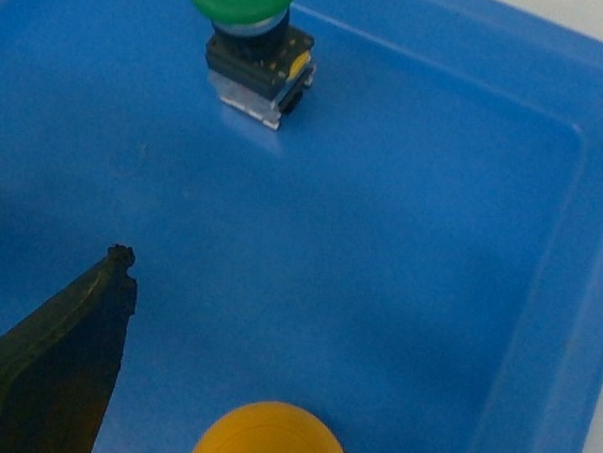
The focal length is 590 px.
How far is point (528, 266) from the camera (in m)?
0.226
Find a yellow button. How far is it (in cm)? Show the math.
Location: (266, 447)
Edges: (199, 441), (339, 441)
Span in the image = 339 − 199 = 140 px
Real span ≈ 3.3 cm
Depth = focal length × real span / span in the image = 590 × 3.3 / 140 = 13.9 cm
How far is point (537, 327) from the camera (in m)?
0.210
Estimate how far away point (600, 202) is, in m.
0.220
